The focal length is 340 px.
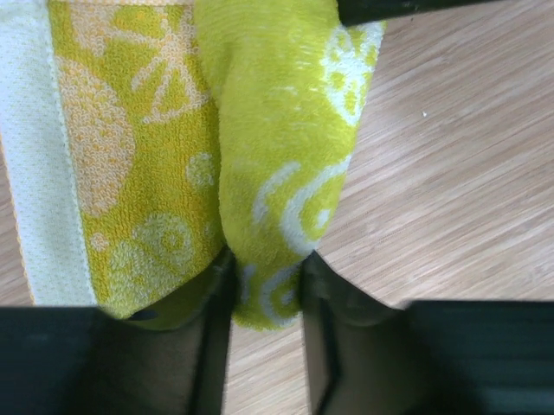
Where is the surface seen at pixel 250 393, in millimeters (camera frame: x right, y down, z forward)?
(-15, 103, 189)

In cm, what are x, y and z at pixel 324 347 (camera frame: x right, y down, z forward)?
(1.0, 3.1, 7.5)

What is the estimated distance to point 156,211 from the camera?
0.126 m

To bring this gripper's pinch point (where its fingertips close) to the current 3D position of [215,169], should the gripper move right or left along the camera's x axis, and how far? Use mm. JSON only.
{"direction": "left", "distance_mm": 20}

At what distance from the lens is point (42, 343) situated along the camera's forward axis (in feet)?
0.103

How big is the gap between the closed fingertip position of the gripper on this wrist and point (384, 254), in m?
0.061

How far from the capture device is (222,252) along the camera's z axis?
12.9 centimetres

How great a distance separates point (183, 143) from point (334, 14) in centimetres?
6.5

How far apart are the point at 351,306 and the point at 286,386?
0.138 meters

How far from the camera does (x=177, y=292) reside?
0.090 m

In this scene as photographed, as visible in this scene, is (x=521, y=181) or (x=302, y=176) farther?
(x=521, y=181)

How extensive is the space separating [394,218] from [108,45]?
5.40 inches

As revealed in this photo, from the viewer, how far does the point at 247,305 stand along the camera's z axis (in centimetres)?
12.8

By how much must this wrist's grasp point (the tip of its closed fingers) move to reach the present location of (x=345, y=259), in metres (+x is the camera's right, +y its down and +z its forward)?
(0.037, 0.007, 0.019)

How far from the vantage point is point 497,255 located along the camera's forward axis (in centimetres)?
18.2

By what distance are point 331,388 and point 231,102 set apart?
0.085 meters

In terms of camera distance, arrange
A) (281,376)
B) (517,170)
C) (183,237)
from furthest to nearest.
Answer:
1. (281,376)
2. (517,170)
3. (183,237)

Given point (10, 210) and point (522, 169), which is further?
point (522, 169)

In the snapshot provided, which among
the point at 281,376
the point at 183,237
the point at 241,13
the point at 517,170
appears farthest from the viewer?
the point at 281,376

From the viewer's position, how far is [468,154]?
15.8 centimetres

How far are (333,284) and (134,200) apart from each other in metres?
0.078

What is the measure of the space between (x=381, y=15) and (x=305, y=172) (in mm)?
48

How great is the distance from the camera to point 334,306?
78 millimetres

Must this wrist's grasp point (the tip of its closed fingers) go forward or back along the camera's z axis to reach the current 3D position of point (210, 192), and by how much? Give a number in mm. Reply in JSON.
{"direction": "back", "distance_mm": 19}

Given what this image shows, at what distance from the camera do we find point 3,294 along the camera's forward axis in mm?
145

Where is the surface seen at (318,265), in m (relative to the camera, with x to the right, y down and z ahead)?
(0.013, 0.019, 0.112)
